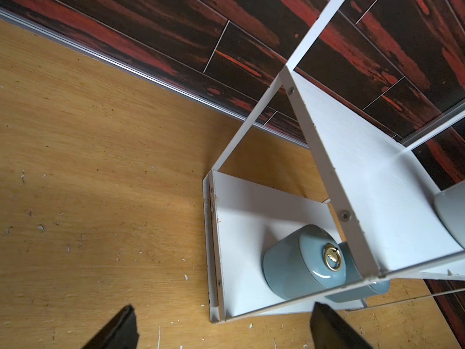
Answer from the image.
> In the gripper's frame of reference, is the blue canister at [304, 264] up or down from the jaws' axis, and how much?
8.3 centimetres down
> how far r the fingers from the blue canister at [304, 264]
16.7 centimetres
